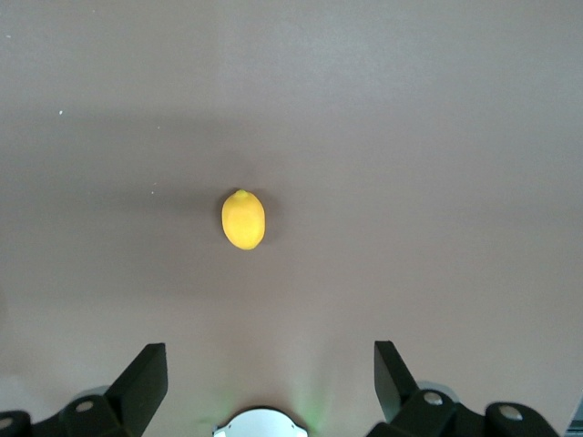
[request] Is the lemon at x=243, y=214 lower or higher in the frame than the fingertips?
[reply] Higher.
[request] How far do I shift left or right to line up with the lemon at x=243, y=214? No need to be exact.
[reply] Left: 57 mm.
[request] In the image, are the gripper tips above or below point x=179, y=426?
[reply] Above.
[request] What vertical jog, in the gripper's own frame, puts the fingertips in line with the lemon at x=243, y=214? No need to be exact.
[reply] Up: 28 mm.
